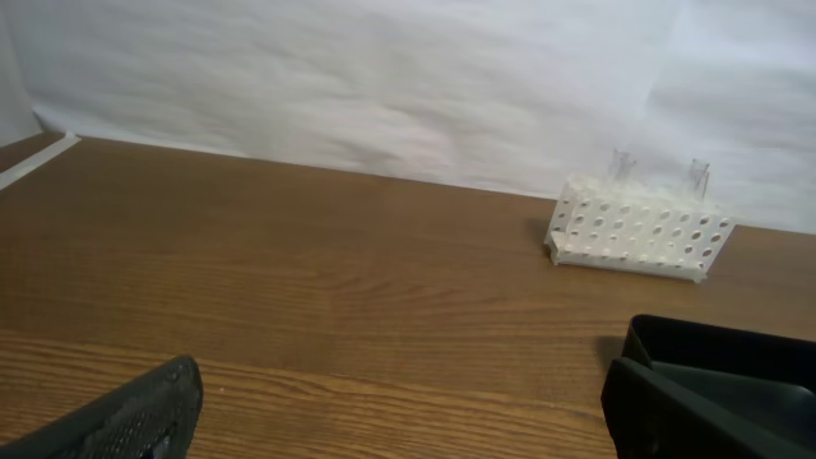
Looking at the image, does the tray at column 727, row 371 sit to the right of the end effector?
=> yes
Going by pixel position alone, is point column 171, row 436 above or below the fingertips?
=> below
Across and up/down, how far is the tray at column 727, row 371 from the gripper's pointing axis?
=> 26.6 centimetres right and 18.8 centimetres down
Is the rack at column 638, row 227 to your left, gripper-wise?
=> no
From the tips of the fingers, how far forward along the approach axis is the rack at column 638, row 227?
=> 34.6 centimetres
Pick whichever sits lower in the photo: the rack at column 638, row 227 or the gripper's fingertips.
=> the gripper's fingertips
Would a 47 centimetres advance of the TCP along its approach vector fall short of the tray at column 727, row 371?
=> no
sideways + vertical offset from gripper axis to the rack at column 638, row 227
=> 23.7 centimetres right and 12.2 centimetres down
